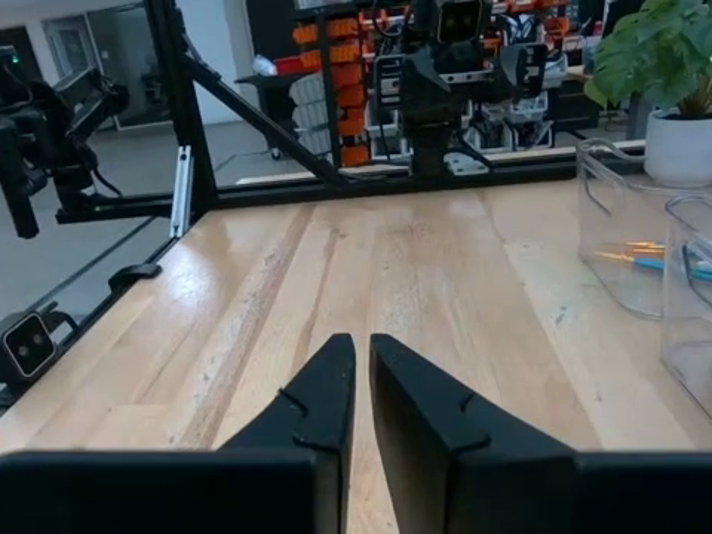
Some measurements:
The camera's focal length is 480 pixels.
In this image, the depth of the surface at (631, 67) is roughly 0.585 m.
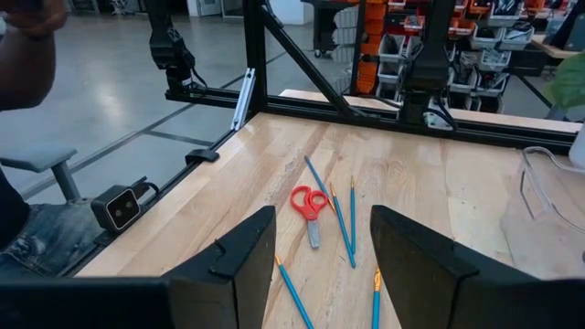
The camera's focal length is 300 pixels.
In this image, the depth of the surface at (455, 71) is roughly 2.018 m.
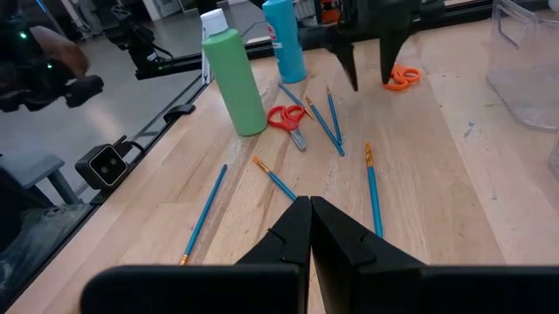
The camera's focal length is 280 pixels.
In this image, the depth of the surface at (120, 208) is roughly 0.348 m.
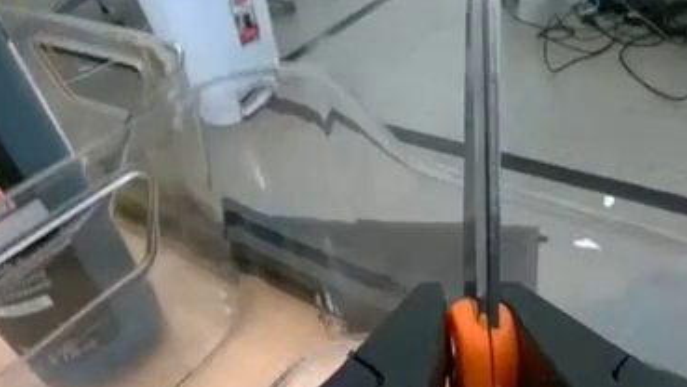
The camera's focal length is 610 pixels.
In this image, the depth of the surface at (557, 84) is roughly 2.020 m.
